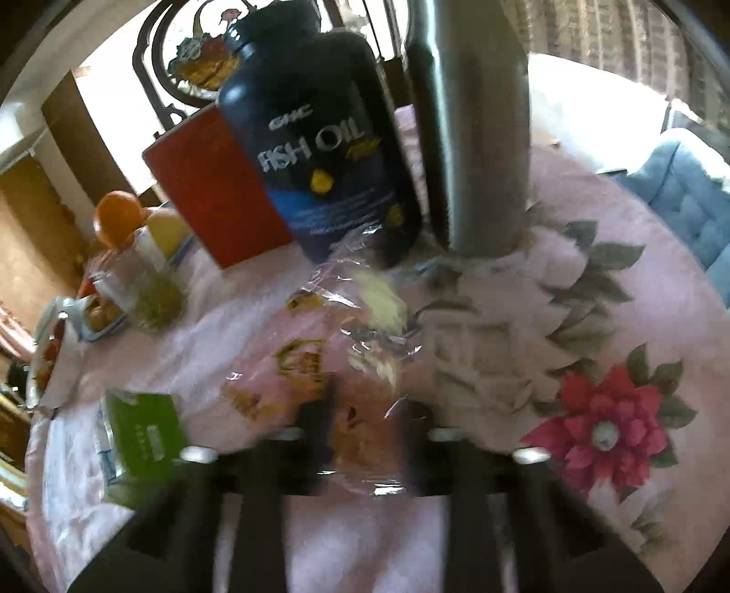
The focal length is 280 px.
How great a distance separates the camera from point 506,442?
103 millimetres

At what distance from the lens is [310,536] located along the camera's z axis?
0.315ft

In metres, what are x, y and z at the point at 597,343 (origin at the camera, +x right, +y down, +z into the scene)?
(0.124, 0.018, 0.113)

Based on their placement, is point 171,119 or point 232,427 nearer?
point 232,427

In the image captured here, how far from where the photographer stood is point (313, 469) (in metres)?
0.076

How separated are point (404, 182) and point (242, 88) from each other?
10.5 centimetres

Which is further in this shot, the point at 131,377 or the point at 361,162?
the point at 131,377

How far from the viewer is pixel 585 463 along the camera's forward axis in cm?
8.2

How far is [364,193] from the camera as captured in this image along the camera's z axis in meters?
0.137

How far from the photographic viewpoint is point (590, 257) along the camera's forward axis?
0.142 m

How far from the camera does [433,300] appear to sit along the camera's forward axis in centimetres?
15.8

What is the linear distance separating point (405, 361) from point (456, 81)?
14.3cm

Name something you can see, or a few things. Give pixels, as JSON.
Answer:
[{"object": "crumpled clear plastic wrapper", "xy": [351, 347]}]

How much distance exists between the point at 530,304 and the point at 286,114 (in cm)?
16.1

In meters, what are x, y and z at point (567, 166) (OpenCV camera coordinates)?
(0.198, -0.142, 0.196)

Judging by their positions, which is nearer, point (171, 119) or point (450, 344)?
point (450, 344)

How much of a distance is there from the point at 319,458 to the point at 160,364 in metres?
0.193

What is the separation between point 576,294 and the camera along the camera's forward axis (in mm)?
133
